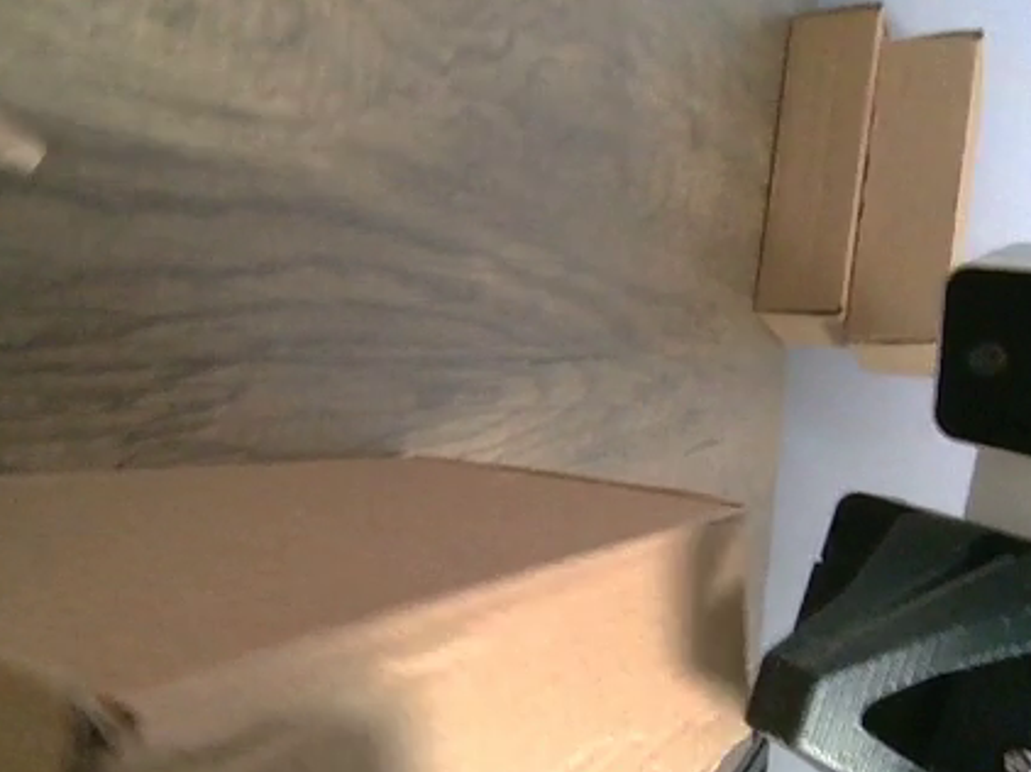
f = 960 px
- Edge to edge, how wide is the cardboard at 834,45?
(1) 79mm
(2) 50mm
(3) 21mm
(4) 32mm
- (2)
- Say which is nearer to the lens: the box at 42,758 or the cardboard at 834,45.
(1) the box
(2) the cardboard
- (1)
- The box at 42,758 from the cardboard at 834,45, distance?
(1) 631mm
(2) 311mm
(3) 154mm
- (1)
